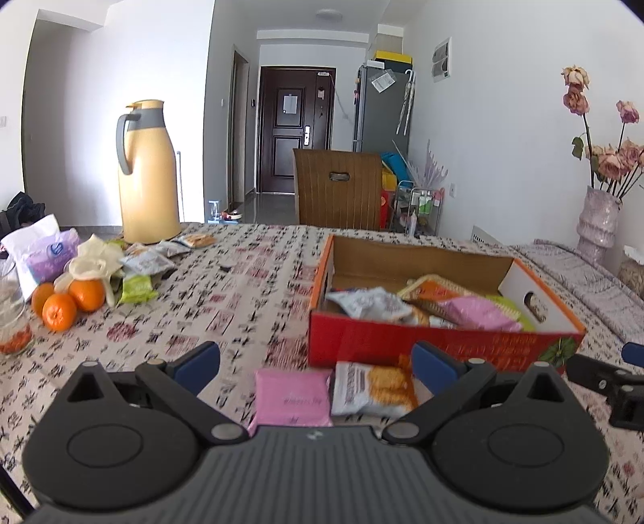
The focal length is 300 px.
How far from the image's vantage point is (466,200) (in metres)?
1.633

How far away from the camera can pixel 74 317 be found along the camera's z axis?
294 millimetres

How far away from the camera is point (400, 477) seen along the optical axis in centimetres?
4.4

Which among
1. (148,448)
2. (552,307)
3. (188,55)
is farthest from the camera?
(188,55)

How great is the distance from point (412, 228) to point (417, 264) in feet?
5.650

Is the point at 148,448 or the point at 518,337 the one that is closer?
the point at 148,448

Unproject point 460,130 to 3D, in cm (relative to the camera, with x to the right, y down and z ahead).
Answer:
(93.5, -90.4, 165.0)

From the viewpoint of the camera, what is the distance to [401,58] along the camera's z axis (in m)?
2.484

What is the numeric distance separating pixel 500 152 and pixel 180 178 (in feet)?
8.342

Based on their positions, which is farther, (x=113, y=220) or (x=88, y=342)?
(x=113, y=220)

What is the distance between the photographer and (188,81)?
83.35 inches

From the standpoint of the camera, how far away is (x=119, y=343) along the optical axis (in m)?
0.288

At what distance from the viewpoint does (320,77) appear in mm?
3902

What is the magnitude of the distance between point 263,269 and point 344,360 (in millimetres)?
257

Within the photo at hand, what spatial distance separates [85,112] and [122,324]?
329.8 cm

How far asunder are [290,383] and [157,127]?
1.834 feet

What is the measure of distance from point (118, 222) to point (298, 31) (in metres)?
3.529

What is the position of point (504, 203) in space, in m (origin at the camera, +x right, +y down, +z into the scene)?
(0.908, -0.322, 1.230)

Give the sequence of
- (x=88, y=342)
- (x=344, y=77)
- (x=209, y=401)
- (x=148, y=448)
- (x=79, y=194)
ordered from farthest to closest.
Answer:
(x=344, y=77) > (x=79, y=194) > (x=88, y=342) > (x=209, y=401) > (x=148, y=448)

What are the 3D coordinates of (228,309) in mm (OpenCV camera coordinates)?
(-114, 51, 375)

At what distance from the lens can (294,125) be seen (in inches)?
167.23

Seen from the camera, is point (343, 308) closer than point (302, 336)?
Yes

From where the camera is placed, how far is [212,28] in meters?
1.943
